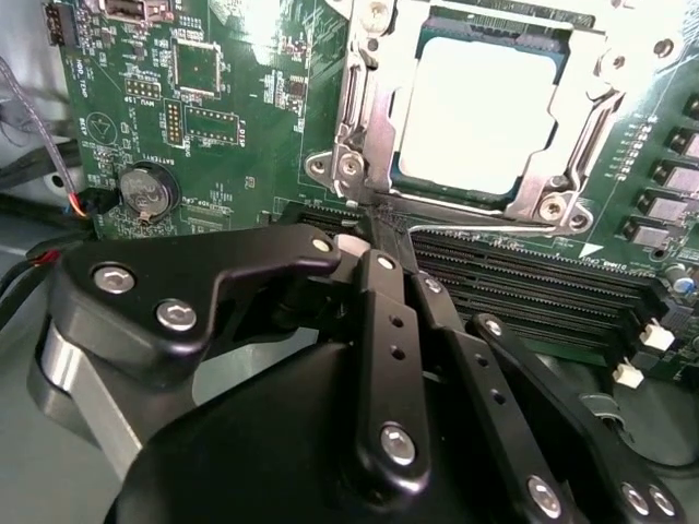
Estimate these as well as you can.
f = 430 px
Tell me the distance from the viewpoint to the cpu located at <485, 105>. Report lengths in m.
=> I'd estimate 0.129 m.
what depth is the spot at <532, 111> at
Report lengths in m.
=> 0.129 m, roughly.
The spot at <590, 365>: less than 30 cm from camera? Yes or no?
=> Yes.
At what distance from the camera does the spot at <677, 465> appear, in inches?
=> Its depth is about 5.9 in.
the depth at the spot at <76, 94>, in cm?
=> 15.7 cm.
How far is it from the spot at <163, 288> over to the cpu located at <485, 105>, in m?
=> Roughly 0.104 m.
